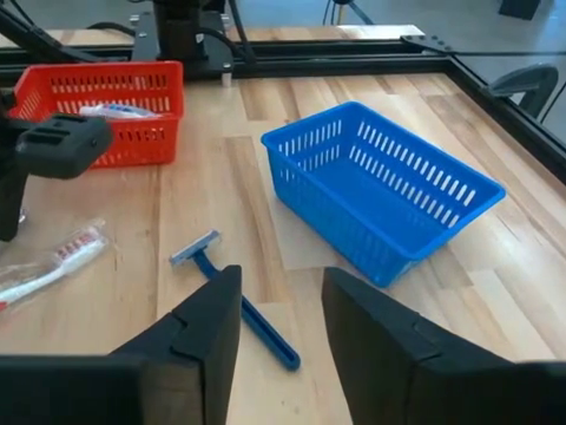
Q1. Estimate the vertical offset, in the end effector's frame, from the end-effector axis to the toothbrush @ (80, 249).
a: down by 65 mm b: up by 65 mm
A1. a

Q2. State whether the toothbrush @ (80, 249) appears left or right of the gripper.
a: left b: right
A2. a

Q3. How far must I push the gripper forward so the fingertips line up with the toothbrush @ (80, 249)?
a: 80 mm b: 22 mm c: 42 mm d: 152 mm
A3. d

